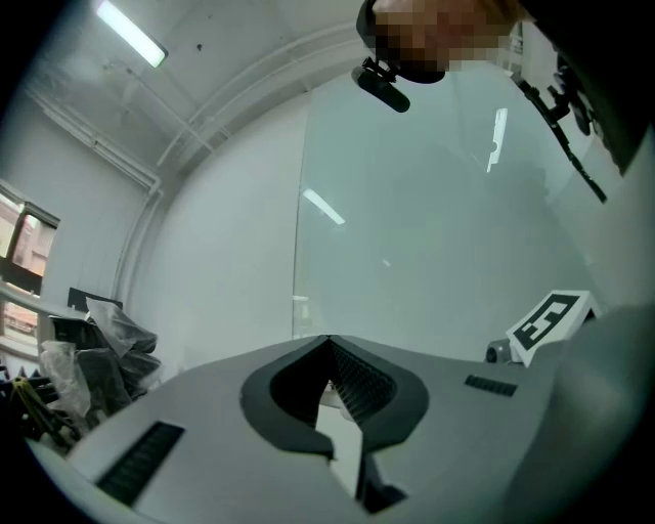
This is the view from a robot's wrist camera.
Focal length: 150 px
The camera sees pixel 203,150 at a depth of 6.1 feet.
